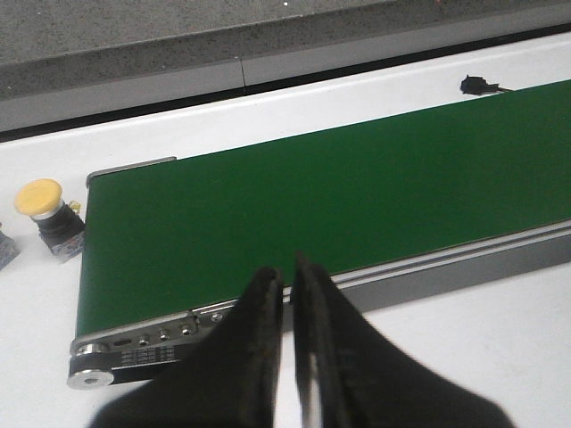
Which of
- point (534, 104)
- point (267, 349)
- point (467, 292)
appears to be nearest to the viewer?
point (267, 349)

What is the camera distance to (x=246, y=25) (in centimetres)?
49.2

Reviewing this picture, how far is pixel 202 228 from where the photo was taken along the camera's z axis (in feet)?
1.12

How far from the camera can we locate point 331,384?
0.221 ft

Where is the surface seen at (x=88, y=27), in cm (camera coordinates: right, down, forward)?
(-22.6, -19.1, 50.4)

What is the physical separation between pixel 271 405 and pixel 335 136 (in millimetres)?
334

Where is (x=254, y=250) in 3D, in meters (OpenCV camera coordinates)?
(-0.024, 0.042, 0.327)

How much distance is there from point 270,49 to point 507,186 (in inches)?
12.21

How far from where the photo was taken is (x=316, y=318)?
0.09m

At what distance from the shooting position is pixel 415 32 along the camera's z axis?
0.56m

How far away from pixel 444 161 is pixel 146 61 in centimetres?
34.2

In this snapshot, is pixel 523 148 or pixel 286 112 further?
pixel 286 112

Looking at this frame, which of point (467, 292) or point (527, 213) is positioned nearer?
point (527, 213)

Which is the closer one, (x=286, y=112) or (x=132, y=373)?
(x=132, y=373)

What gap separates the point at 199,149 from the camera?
504mm

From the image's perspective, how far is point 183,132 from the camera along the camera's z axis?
1.726 feet

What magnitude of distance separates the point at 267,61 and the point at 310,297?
1.579 feet

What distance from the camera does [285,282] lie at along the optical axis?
311mm

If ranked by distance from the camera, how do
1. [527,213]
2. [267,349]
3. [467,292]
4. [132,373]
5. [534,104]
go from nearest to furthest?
1. [267,349]
2. [132,373]
3. [527,213]
4. [467,292]
5. [534,104]

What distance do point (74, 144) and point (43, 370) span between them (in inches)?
10.75

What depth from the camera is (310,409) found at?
87 millimetres

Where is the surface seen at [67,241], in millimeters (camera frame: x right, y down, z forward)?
(-199, 43, 401)

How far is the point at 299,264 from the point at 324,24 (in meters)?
0.45
